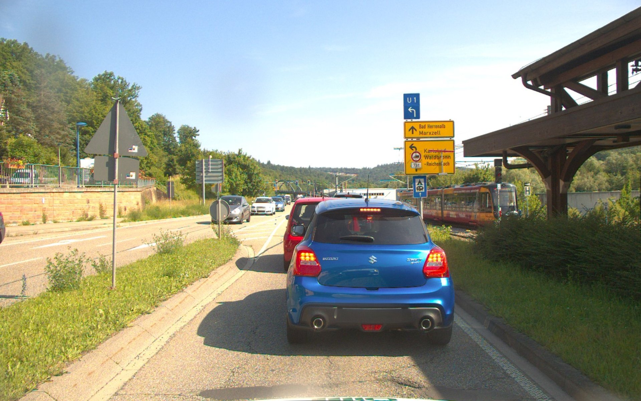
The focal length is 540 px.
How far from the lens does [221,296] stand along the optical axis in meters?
8.25

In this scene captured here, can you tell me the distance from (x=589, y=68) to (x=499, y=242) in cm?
406

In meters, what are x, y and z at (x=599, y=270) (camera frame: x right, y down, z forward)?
(3.94, 1.01, 7.76)

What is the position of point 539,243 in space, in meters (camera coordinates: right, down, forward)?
(3.62, 0.75, 9.14)

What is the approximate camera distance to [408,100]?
19.3m

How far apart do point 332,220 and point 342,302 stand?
0.76 m

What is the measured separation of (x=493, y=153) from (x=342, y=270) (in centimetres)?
1072

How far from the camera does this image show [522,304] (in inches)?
265

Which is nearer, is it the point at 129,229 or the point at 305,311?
the point at 305,311

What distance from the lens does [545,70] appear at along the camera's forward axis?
12386mm

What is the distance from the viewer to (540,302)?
657 centimetres

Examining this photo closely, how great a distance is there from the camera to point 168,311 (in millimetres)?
6677

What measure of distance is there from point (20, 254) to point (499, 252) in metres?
11.8

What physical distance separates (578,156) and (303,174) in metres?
9.07

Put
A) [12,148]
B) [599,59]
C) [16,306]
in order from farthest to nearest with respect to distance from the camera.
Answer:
[12,148]
[599,59]
[16,306]

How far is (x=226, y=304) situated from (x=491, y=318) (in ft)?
11.9

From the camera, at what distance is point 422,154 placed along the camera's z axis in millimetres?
19242

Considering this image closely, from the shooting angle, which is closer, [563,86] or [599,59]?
[599,59]

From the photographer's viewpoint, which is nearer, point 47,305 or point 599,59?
point 47,305

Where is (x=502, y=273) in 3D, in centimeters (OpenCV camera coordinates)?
(285, 117, 870)

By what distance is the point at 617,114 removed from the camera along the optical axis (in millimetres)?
8272

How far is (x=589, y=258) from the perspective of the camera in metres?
8.02

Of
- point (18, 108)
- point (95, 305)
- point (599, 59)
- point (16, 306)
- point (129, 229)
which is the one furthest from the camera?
point (18, 108)
